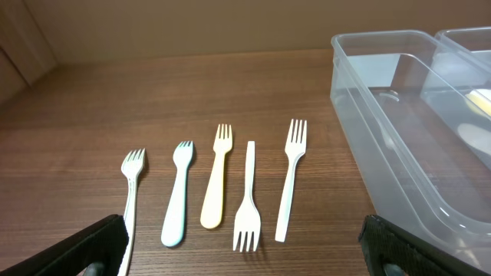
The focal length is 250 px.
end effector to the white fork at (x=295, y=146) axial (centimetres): 23
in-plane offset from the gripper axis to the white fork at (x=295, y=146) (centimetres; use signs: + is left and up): [-7, -9]
